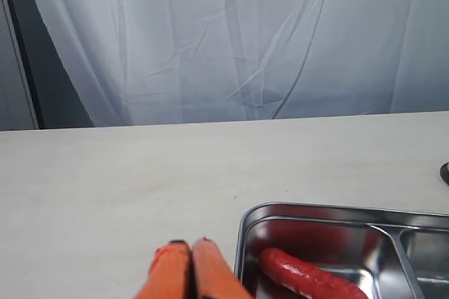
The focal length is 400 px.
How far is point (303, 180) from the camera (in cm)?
52.7
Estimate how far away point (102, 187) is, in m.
0.530
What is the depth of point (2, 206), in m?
0.503
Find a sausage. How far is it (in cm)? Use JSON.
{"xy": [328, 290], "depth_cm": 33.7}
